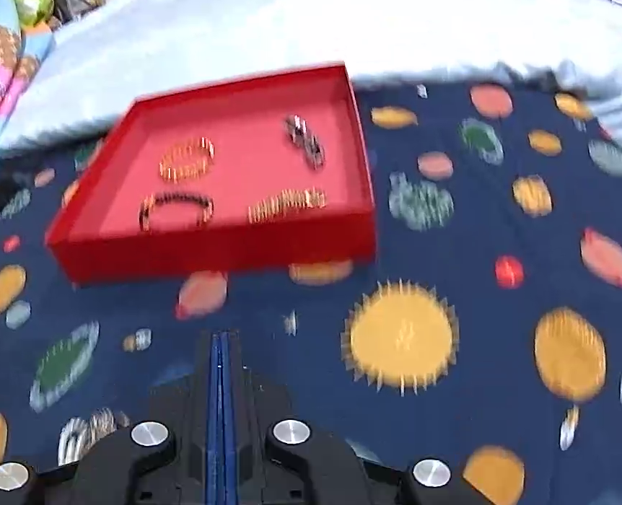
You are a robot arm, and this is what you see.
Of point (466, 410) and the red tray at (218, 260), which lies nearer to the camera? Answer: Point (466, 410).
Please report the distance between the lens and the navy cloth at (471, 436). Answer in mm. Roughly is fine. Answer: Approximately 213 mm.
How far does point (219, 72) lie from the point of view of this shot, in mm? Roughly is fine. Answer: It's about 508 mm away.
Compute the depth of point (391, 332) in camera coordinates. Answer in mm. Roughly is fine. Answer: Approximately 266 mm.
